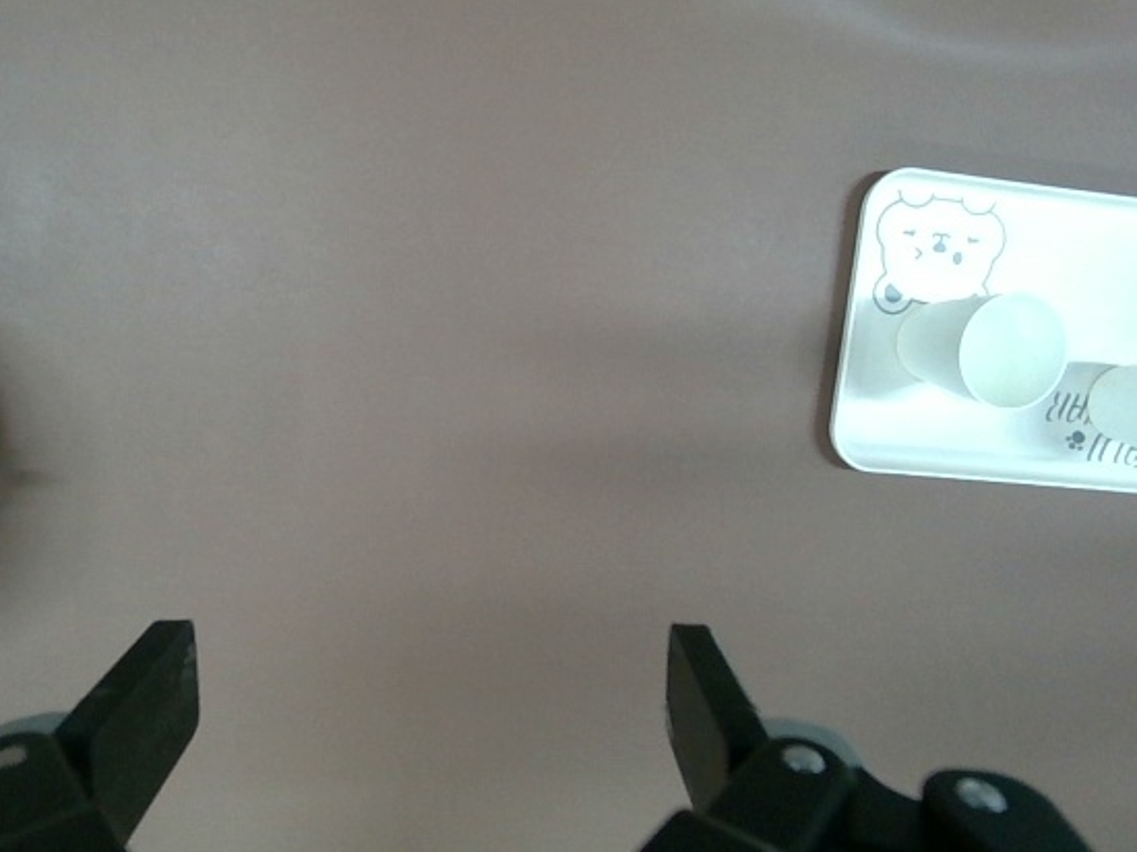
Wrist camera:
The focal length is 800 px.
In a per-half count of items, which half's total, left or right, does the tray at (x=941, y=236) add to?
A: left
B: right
B
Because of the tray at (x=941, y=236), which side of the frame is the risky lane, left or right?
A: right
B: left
A
